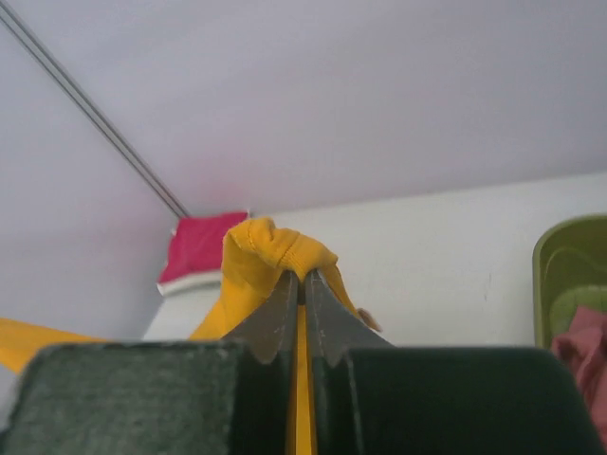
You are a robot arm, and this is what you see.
The spot at [297, 207] is at a depth of 1018 mm.
Checking the spot at [355, 142] against the spot at [385, 67], the one with less depth is the spot at [385, 67].
The spot at [321, 51] appears at a camera distance of 692 mm.
The spot at [560, 381] lies at roughly 32 mm from the camera.
The estimated distance from the spot at [297, 207] to the spot at [560, 381] is 990 mm.
The camera is separated from the spot at [123, 180] by 1022 mm.
The camera depth at the spot at [139, 27] is 746 mm.
